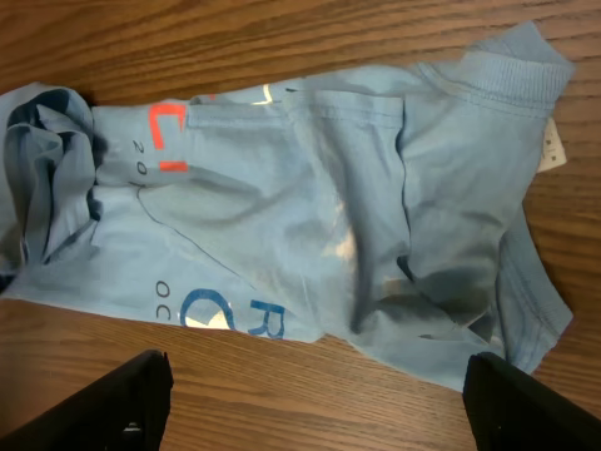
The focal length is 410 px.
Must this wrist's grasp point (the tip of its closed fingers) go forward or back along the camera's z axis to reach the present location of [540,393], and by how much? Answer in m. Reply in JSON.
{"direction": "back", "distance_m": 0.027}

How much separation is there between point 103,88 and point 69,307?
0.21 m

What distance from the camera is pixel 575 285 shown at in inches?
8.41

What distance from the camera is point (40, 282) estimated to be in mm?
395

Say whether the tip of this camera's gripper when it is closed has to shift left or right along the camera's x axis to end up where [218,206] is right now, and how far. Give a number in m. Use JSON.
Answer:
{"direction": "left", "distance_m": 0.057}

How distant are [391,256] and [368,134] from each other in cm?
7.1

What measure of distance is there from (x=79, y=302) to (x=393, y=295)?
0.987 ft

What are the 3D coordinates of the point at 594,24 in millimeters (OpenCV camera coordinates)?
(142, -97, 188)

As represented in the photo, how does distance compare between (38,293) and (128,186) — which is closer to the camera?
(128,186)

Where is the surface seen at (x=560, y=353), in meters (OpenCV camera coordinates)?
(0.148, 0.073, 0.224)

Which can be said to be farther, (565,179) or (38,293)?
(38,293)

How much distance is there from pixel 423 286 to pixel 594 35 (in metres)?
0.15

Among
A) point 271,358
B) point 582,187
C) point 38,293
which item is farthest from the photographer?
point 38,293

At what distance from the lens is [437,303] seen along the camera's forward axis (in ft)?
0.73

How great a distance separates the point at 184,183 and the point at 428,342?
189 mm

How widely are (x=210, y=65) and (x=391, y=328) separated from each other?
207 millimetres

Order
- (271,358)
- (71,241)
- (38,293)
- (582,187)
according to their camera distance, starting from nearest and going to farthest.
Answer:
(582,187)
(271,358)
(71,241)
(38,293)

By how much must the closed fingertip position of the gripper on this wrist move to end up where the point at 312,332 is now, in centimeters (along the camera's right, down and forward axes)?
(0.4, 3.6, 17.5)

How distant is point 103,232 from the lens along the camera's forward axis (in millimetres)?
340

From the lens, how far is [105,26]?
12.14 inches

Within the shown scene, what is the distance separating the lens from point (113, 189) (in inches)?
12.47

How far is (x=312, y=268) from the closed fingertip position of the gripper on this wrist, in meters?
0.14

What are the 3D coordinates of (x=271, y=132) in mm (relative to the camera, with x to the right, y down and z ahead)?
(-19, -60, 264)

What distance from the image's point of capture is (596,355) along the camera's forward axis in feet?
0.71

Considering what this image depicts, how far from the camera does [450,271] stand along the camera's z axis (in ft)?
0.72

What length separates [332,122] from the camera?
0.777 ft

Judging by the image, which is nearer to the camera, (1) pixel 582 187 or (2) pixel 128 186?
(1) pixel 582 187
